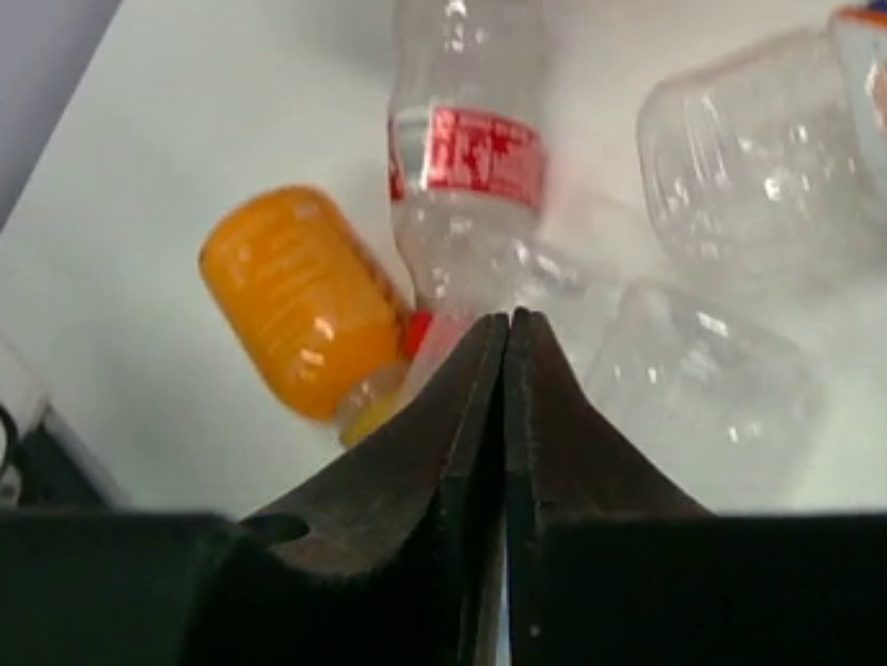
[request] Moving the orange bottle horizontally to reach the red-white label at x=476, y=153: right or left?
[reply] right
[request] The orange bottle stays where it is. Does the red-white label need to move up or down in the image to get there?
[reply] down
